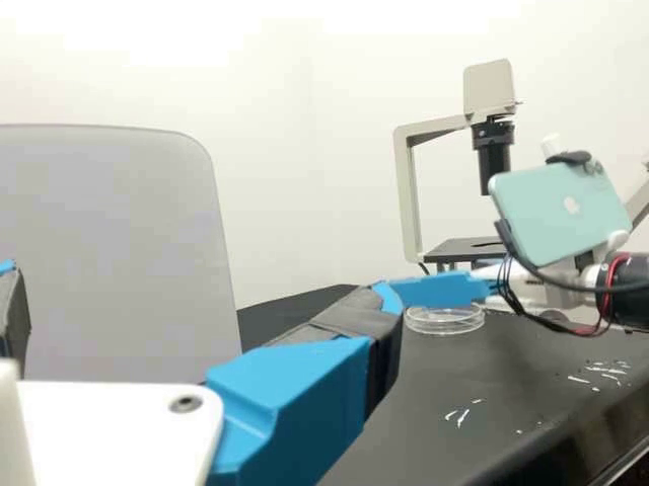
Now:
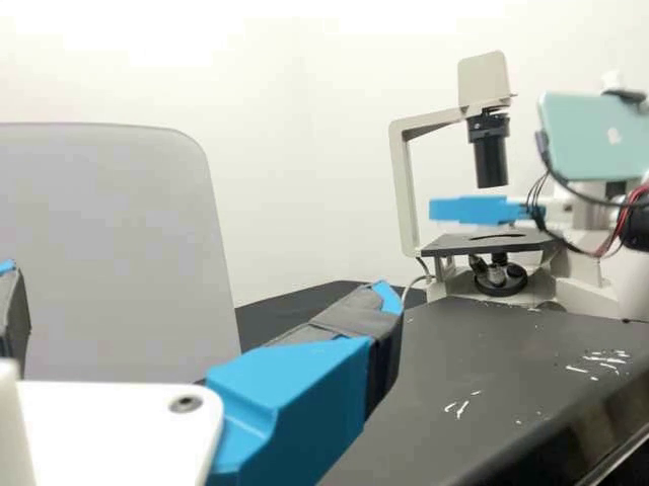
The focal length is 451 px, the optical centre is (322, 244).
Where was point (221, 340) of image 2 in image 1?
[222, 342]
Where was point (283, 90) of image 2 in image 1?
[289, 94]
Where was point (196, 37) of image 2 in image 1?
[203, 40]
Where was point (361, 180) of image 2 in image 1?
[365, 185]
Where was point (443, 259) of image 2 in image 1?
[446, 265]
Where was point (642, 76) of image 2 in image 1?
[648, 86]
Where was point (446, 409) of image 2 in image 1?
[447, 417]
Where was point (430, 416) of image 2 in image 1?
[431, 423]
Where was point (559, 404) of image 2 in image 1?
[560, 414]
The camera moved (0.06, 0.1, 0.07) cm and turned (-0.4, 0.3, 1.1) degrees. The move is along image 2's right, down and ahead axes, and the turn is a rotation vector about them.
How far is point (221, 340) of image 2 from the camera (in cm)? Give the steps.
Match in image 1: (222, 342)
Lens distortion: small
Corrected for the turn = (222, 342) rotated by (0.4, -0.3, -1.1) degrees = (222, 341)
Shift in x = 222 − 221 = 1 px, too small to triangulate
Depth ≈ 44.6 cm
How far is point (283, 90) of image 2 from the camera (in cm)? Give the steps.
Match in image 1: (289, 94)
Lens distortion: small
Corrected for the turn = (289, 94) rotated by (0.4, -0.3, -1.1) degrees = (284, 91)
Shift in x = 284 − 283 = 1 px, too small to triangulate
Depth ≈ 121.4 cm
